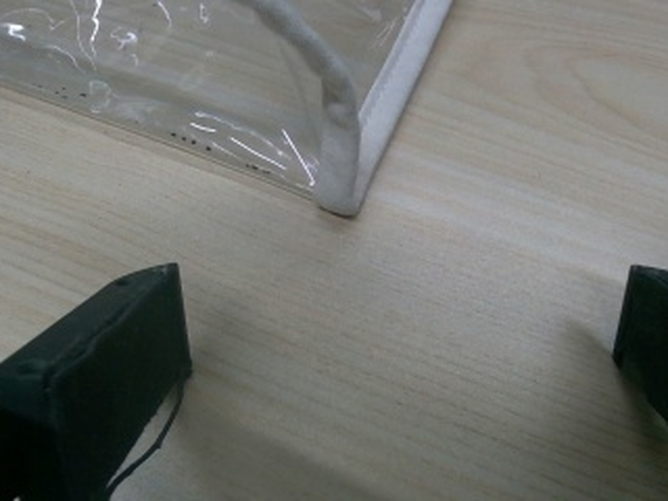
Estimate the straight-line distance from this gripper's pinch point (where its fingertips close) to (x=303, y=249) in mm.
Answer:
24

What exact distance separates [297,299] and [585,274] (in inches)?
2.73

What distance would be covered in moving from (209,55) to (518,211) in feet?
0.347

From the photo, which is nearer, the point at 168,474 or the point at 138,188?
the point at 168,474

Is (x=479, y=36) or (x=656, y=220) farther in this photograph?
(x=479, y=36)

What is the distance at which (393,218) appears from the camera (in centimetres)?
11.6

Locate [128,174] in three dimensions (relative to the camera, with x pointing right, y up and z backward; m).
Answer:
(-0.056, 0.021, -0.127)

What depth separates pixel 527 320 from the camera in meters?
0.102

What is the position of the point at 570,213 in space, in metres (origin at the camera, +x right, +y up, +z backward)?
(0.061, 0.009, -0.113)

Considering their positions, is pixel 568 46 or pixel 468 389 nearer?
pixel 468 389

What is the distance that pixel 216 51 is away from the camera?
0.146 m

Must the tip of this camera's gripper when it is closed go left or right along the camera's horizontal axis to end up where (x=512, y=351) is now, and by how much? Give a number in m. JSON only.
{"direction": "right", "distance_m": 0.024}

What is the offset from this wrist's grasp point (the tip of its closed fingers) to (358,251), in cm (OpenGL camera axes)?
(-0.9, 0.6, -0.1)

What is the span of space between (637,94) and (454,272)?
8.2 centimetres

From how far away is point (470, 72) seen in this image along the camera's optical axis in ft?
0.447

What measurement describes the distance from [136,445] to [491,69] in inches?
5.39

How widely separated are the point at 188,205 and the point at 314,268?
3.8 centimetres

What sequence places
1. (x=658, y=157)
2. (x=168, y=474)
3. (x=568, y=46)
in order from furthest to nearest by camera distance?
(x=568, y=46) → (x=658, y=157) → (x=168, y=474)

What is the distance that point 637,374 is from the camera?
85mm

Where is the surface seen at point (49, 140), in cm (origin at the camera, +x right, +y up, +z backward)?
(-8.1, 3.1, -13.4)

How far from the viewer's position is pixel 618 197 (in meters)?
0.114

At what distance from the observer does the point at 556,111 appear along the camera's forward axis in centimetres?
12.7

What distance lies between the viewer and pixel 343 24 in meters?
0.148

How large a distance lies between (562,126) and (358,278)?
74mm

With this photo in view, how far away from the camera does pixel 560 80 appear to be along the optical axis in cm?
13.3

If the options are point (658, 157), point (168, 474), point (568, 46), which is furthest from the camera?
point (568, 46)

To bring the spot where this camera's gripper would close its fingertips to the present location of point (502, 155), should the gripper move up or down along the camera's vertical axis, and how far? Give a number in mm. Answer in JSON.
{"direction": "up", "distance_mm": 33}
